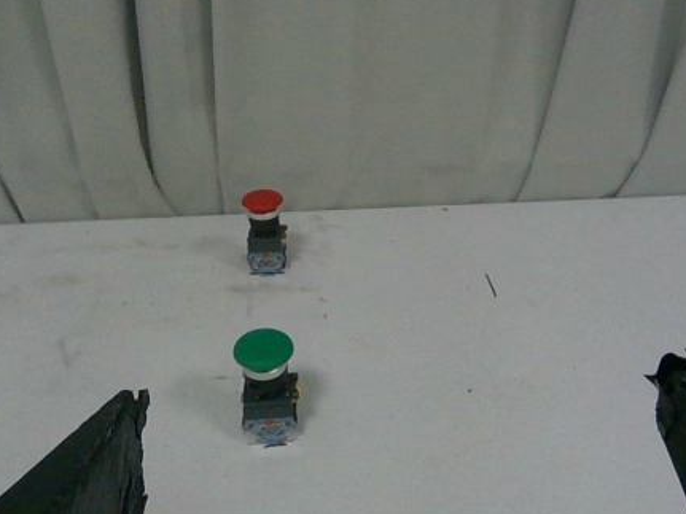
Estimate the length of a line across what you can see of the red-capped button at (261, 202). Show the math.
Physical span ≈ 3.7 cm
Endpoints: (242, 202), (282, 202)
Apparent span = 282 − 242 = 40 px
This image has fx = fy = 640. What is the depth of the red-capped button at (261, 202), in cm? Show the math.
Distance = focal length × physical span / apparent span = 640 × 3.7 / 40 = 59.2 cm
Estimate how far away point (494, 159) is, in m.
0.69
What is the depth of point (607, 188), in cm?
71.8
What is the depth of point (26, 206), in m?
0.70
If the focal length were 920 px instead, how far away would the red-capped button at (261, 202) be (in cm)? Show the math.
Distance = focal length × physical span / apparent span = 920 × 3.7 / 40 = 85.1 cm
